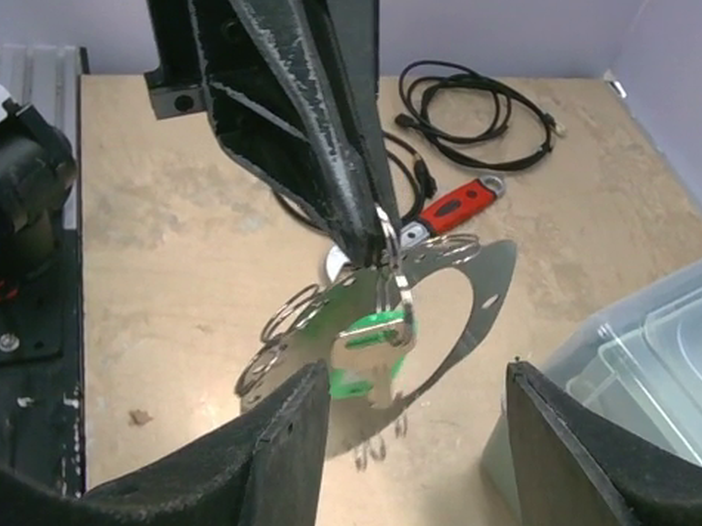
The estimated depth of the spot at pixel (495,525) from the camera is 496 millimetres.
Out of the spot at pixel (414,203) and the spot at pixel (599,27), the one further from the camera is the spot at pixel (599,27).
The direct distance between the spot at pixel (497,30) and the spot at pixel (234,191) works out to 441 millimetres.
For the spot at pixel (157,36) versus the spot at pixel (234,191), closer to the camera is the spot at pixel (157,36).
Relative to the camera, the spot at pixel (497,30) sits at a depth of 849 millimetres.
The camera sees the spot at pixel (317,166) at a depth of 174 millimetres.
